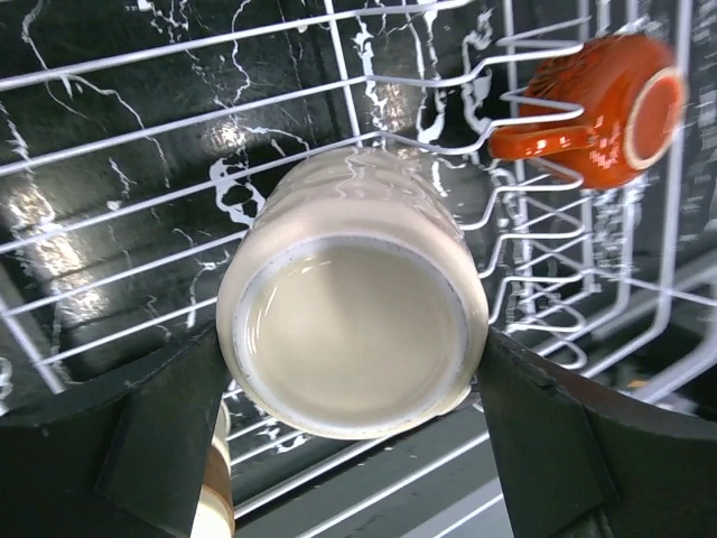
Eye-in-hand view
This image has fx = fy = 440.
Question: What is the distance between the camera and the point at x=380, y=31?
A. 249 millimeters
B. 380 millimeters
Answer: A

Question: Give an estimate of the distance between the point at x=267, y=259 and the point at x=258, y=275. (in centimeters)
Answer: 0.5 centimeters

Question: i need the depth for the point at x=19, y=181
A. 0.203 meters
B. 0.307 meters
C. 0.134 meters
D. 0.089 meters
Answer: A

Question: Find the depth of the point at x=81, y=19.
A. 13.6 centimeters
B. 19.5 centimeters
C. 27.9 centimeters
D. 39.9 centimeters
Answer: B

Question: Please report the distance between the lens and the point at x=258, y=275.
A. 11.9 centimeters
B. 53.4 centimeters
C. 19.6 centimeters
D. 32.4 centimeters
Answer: A

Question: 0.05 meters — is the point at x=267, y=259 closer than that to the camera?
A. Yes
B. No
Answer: B

